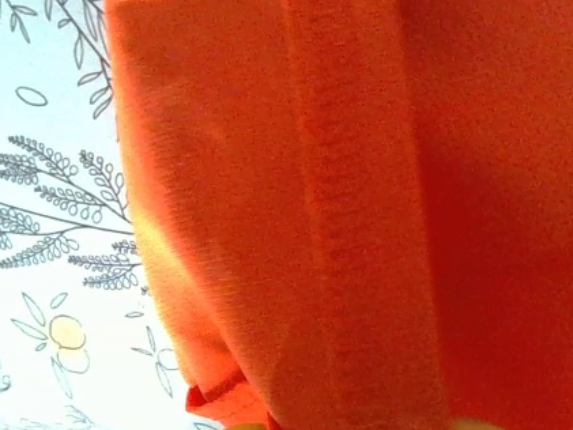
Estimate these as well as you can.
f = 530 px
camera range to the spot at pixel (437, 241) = 4.2 inches
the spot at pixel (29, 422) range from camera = 6.3 inches
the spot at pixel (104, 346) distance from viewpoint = 5.8 inches
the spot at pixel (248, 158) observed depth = 3.8 inches
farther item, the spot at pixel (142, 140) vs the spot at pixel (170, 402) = The spot at pixel (170, 402)
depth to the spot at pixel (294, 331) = 3.5 inches
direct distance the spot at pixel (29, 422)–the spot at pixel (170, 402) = 1.8 inches
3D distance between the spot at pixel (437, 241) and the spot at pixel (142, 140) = 2.4 inches
